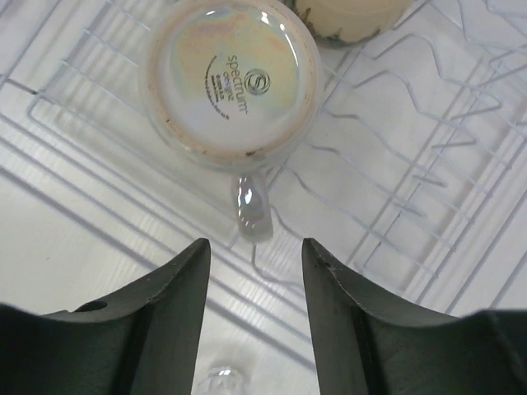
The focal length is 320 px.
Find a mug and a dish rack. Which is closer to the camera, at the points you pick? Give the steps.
Mug: pixel (231, 73), depth ≈ 14.1 cm
Dish rack: pixel (407, 177), depth ≈ 30.3 cm
Compare the depths: 14.1 < 30.3
Closer: mug
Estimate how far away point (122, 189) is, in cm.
27.7
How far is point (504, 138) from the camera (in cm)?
31.1
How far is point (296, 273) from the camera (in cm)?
29.6
